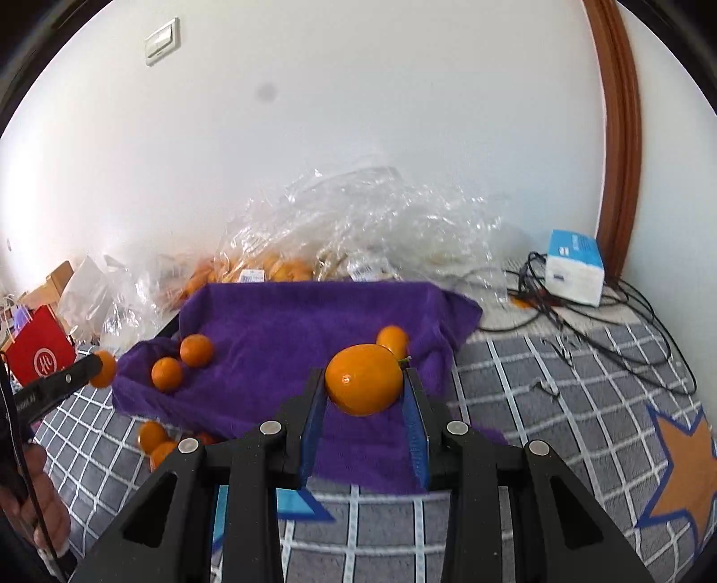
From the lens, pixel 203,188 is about 16.3 in away.
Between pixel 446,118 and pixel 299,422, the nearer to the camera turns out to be pixel 299,422.
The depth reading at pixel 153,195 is 16.5 in.
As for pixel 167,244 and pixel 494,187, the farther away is pixel 167,244.
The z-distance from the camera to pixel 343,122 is 13.8 in.
